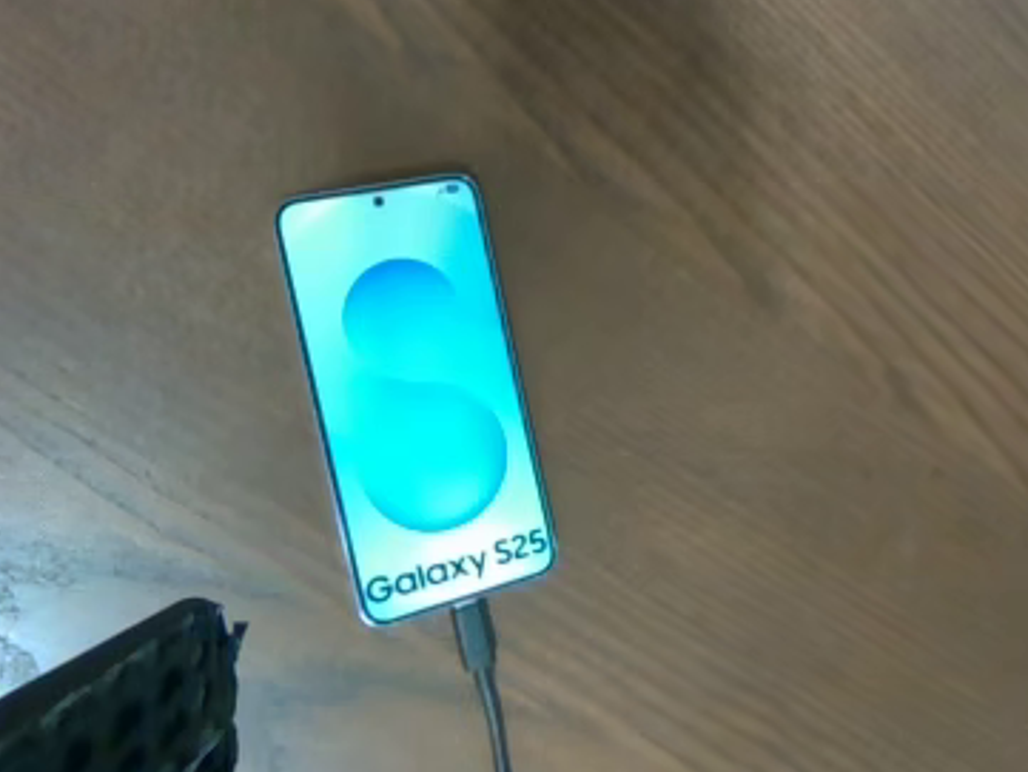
- Is the breadth of the phone seen at column 388, row 254 smaller than 14 cm? Yes or no?
- Yes.
